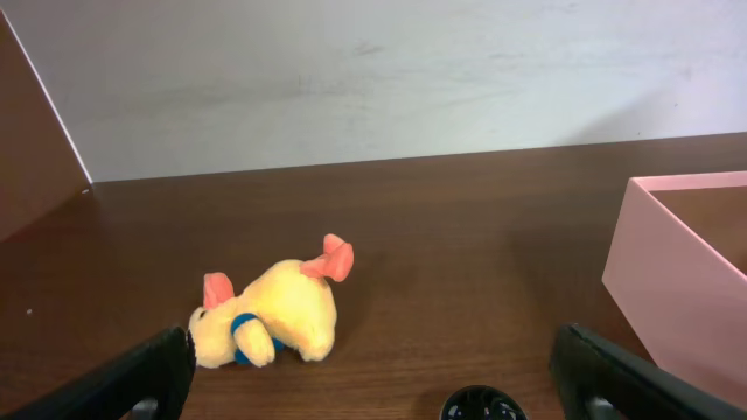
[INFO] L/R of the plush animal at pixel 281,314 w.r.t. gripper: left
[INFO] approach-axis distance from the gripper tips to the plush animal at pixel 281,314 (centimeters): 14.9
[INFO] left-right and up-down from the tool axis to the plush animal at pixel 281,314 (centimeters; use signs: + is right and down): (-6.9, 12.2)
